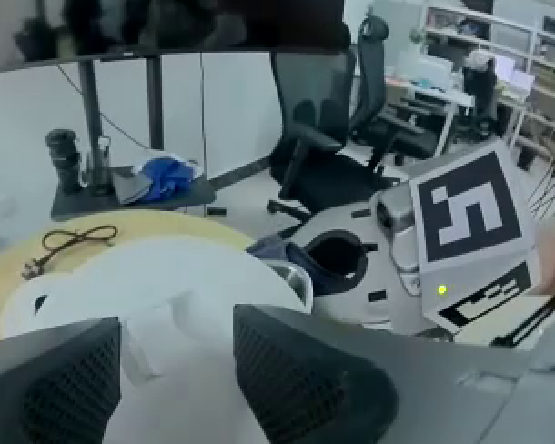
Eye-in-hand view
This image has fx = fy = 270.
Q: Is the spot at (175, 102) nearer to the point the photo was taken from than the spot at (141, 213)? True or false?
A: false
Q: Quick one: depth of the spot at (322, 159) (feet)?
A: 4.6 feet
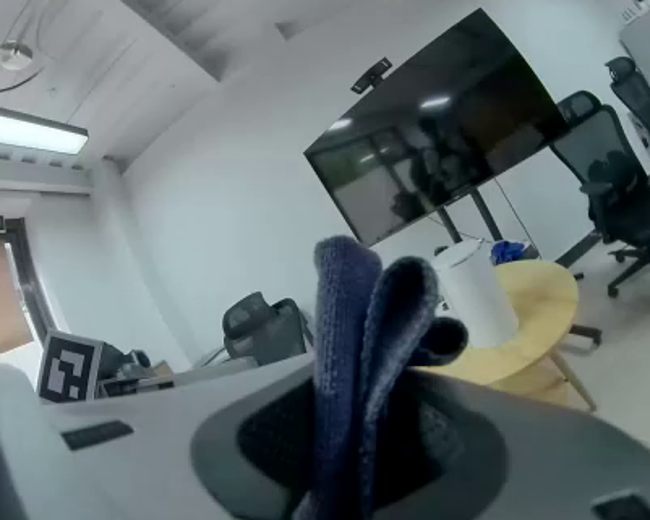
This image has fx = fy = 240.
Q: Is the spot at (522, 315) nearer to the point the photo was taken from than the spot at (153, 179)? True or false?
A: true
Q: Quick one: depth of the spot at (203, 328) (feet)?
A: 6.5 feet
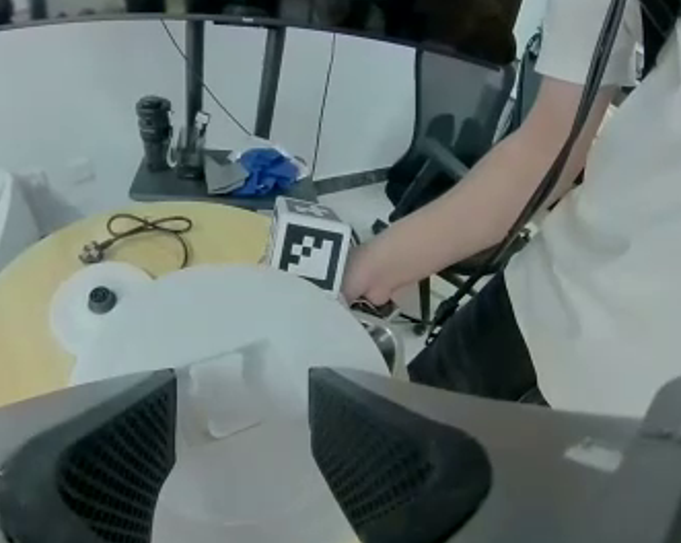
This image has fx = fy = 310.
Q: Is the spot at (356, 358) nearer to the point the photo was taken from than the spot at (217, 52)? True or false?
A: true
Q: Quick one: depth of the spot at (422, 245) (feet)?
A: 1.1 feet
